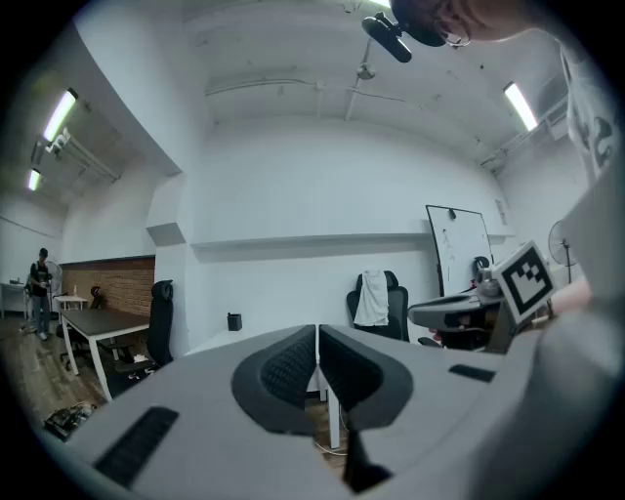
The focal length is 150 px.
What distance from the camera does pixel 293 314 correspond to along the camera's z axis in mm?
1192

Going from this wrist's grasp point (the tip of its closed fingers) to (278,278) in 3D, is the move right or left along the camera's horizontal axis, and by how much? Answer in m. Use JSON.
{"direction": "left", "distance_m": 0.312}

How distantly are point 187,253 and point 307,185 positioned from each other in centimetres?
121.2

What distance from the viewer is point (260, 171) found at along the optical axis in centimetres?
125.0

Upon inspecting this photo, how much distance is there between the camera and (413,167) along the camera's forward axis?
145.2 cm

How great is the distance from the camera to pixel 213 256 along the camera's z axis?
1211 mm

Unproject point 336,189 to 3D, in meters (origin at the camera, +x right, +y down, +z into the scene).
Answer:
(0.202, -0.540, 1.271)

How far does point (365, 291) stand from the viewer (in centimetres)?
114.7

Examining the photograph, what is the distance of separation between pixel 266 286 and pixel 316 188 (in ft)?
3.174

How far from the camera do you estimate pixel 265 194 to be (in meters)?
1.204

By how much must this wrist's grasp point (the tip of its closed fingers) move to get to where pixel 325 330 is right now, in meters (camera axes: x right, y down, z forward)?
(0.000, 0.003, -0.015)

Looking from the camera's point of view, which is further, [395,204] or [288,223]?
[395,204]

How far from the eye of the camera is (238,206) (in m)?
1.162

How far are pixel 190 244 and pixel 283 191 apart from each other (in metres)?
0.946

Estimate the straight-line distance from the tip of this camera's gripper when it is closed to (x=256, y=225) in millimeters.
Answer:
1167

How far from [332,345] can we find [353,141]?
1.924m

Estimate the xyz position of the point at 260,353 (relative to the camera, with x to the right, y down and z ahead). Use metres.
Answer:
(-0.027, 0.053, 0.063)

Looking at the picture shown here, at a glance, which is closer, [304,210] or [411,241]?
[304,210]

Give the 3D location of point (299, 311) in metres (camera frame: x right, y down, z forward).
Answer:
(-0.126, 0.529, 1.203)

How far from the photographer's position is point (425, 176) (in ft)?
4.748

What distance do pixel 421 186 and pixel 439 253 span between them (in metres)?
0.825

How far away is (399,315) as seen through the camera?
3.813ft

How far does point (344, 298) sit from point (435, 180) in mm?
1842

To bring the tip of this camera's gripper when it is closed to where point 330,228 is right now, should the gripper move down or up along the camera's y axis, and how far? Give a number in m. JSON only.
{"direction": "up", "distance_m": 0.230}

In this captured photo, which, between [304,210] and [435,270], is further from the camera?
[435,270]

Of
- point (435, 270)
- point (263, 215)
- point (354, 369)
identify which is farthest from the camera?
point (435, 270)

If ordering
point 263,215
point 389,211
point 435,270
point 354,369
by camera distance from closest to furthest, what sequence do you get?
point 354,369
point 263,215
point 389,211
point 435,270
